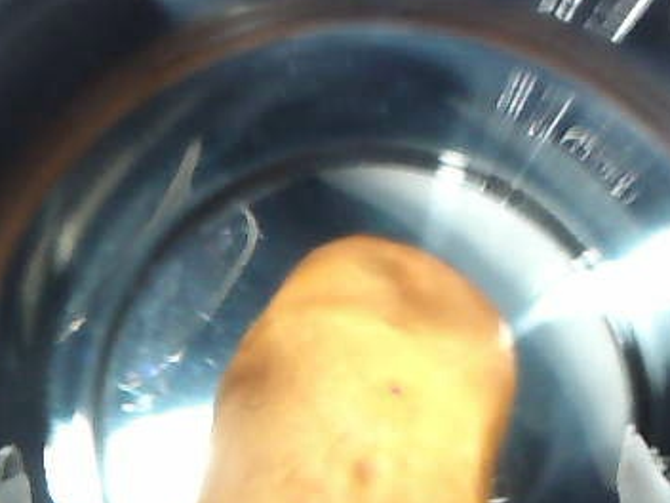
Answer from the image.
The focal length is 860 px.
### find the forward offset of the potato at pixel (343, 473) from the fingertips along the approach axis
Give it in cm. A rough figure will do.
1 centimeter

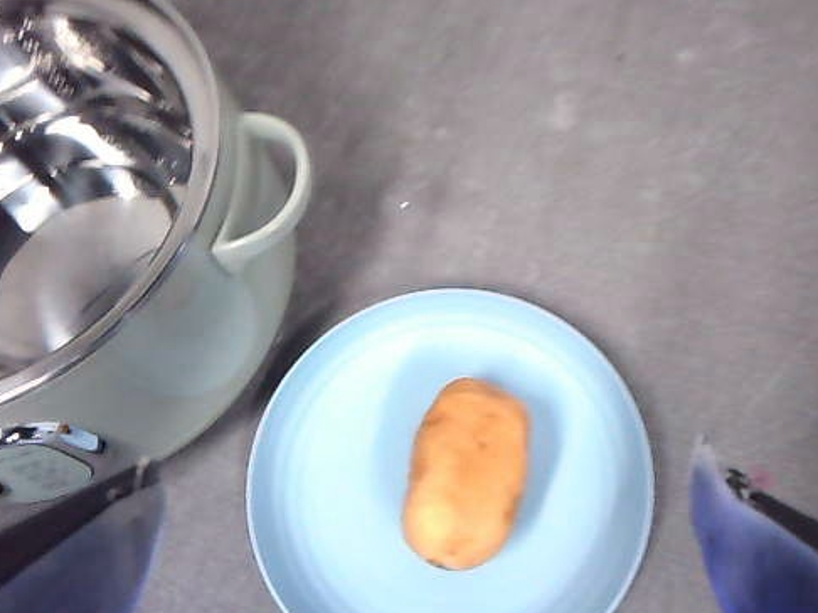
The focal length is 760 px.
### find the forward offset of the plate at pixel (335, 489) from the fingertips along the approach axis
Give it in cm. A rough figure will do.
22 centimeters

